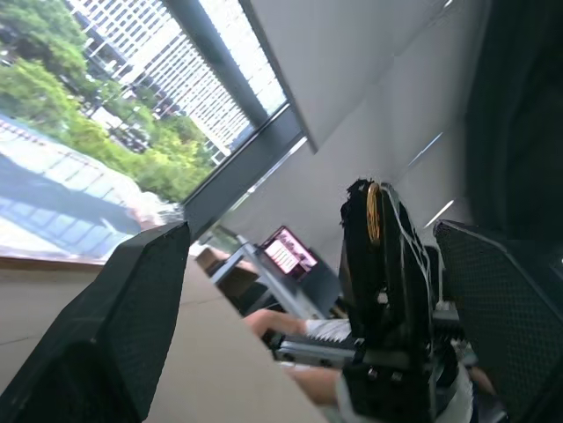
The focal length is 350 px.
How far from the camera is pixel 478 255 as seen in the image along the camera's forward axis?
0.266 ft

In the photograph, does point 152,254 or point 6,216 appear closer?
point 152,254

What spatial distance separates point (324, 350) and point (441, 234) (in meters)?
0.085

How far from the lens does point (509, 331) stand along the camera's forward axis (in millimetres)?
69

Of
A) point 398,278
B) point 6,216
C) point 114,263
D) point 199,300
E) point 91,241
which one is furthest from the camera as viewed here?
point 199,300

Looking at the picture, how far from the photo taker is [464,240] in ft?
0.290

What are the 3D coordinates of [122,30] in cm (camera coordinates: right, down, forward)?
(-60.9, -67.6, 129.1)

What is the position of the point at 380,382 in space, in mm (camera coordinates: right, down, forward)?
(41, 72, 143)

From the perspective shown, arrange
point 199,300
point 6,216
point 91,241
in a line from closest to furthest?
point 6,216 → point 91,241 → point 199,300

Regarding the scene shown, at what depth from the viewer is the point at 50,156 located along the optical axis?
1.772ft

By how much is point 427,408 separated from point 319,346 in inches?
2.00

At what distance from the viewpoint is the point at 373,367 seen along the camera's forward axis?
0.469 ft

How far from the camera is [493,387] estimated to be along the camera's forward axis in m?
0.075

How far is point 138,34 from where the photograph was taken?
4.395 feet

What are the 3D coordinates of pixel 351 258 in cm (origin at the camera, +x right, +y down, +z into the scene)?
(2.5, 1.8, 12.8)

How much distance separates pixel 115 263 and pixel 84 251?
415 millimetres

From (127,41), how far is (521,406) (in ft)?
5.166

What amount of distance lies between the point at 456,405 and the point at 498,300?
9.6 cm

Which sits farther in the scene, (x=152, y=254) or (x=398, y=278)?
(x=398, y=278)

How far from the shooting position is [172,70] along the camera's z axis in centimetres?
153.5

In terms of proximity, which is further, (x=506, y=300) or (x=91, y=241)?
(x=91, y=241)

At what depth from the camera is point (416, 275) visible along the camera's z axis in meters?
0.129
